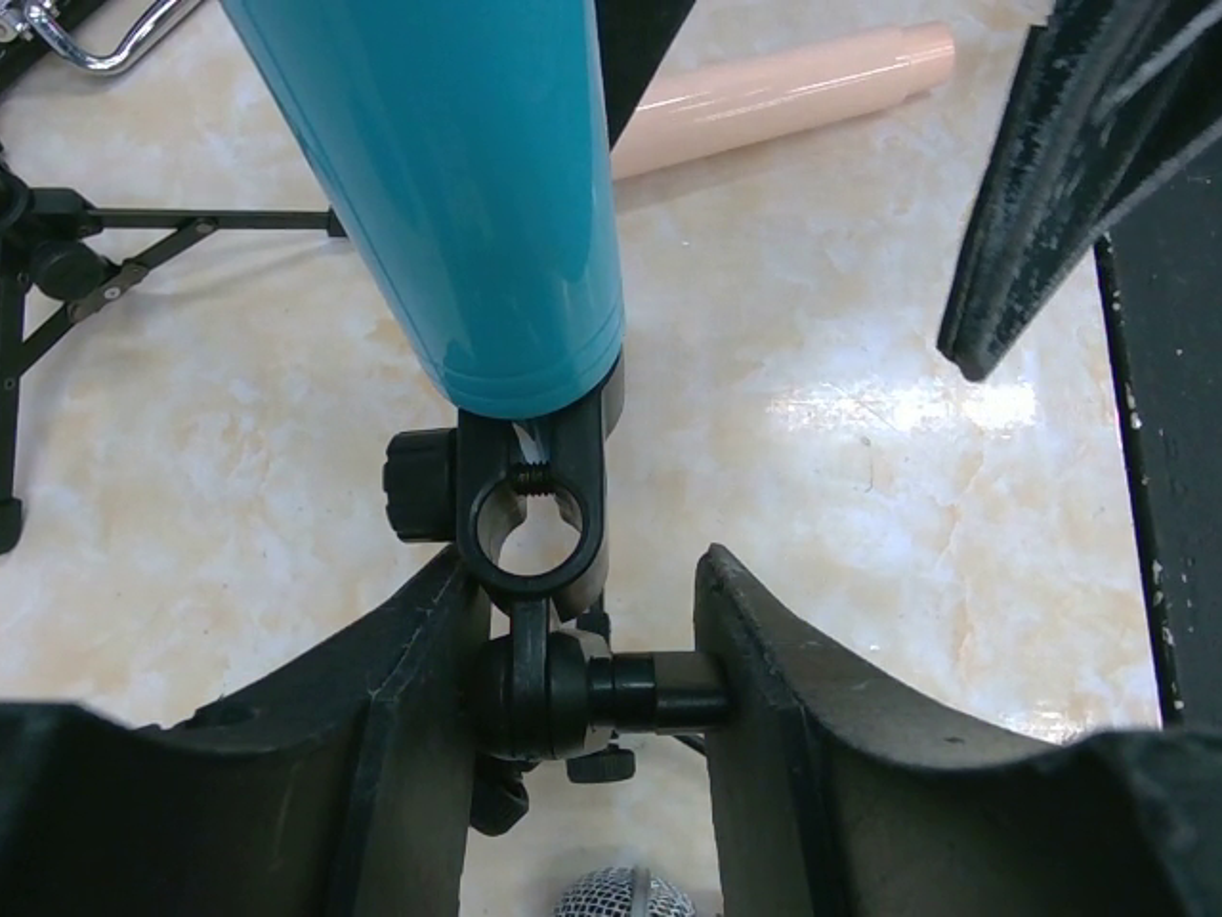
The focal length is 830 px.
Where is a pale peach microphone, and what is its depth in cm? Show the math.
Location: (713, 109)
Edges: (769, 56), (789, 132)
Size in the image = √((789 - 769)² + (132 - 56)²) = 79 px
Actual size ≈ 2.9 cm
Distance = focal length × actual size / size in the image = 830 × 2.9 / 79 = 30.5 cm
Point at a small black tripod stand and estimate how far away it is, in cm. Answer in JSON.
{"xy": [31, 224], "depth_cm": 28.0}
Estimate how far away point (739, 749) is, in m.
0.10
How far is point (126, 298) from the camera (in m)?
0.35
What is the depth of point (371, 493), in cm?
31.8
